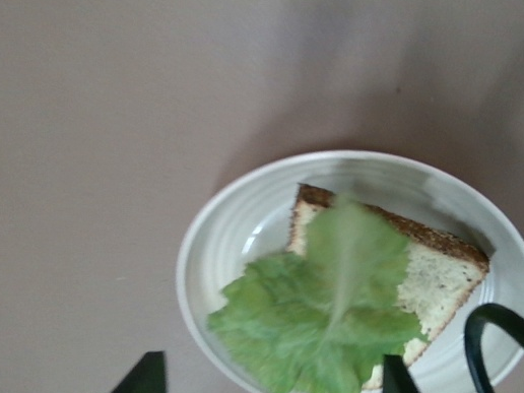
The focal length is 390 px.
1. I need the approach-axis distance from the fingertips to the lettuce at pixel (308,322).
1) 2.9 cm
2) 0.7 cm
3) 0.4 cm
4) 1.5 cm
1) 2.9 cm
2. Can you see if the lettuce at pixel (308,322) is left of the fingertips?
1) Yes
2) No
2) No
